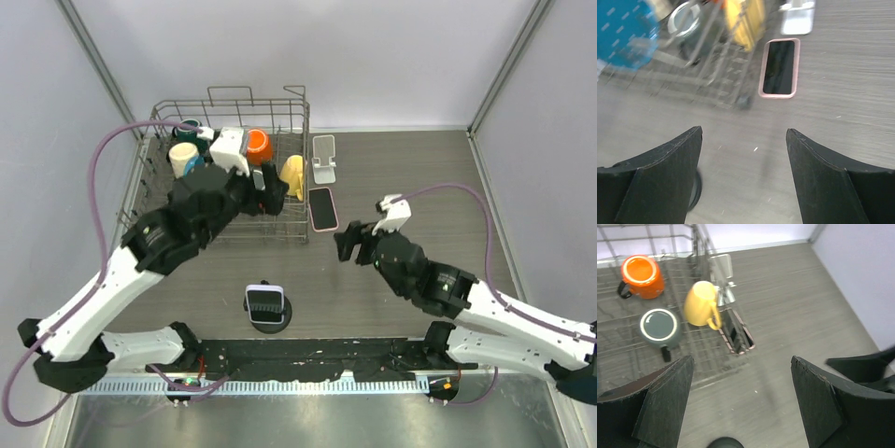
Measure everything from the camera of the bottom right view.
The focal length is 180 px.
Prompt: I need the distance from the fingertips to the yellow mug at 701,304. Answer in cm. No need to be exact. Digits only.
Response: 31

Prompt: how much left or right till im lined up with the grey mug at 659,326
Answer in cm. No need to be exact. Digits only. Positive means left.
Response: 18

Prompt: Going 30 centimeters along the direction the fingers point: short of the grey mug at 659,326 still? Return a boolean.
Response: false

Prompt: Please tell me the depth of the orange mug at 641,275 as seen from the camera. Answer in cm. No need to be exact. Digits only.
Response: 44

